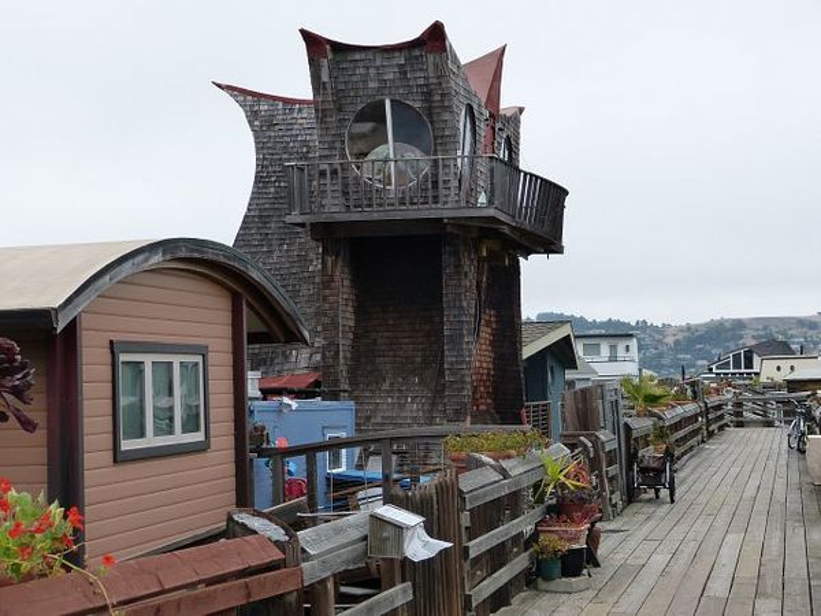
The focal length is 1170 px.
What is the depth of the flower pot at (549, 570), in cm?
895.3
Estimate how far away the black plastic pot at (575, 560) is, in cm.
898.4
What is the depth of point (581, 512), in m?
9.16
